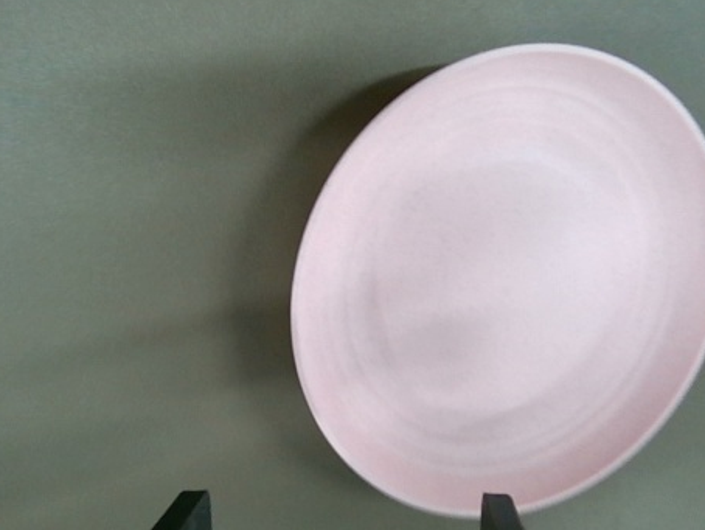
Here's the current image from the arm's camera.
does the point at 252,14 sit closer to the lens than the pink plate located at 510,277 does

Yep.

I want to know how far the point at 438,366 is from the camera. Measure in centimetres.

Roughly 27.3cm from the viewpoint.

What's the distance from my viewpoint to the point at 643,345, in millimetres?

Looks like 287mm.

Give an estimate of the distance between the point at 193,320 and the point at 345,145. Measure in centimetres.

Just about 9.4cm.

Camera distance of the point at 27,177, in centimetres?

About 22.0cm from the camera.

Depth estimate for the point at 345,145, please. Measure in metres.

0.245m from the camera.

